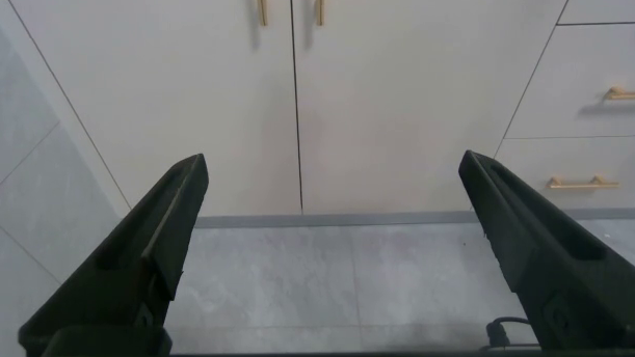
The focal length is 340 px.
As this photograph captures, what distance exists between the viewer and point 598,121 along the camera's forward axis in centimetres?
70.0

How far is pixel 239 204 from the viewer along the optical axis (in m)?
0.823

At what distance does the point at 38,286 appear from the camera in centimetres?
56.0

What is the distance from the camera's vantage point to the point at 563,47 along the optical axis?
0.579 metres

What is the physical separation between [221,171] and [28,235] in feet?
1.155

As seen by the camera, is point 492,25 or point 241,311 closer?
point 492,25

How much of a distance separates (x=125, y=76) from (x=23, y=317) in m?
0.430

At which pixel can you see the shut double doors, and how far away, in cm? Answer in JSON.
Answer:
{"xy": [291, 92], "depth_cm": 61.2}

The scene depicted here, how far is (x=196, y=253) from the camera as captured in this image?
912mm

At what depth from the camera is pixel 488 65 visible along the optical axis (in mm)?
596

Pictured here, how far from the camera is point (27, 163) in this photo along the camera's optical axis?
0.539 metres

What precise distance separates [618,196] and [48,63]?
1.313 meters

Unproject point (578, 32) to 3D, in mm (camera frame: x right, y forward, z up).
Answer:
(437, 564, 245)

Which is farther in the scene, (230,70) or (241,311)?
(241,311)

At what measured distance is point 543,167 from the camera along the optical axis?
2.586 ft

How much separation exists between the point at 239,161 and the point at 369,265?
441 millimetres

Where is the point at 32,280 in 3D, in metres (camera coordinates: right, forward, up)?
(-0.478, 0.546, -0.172)

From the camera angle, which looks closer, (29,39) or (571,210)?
(29,39)
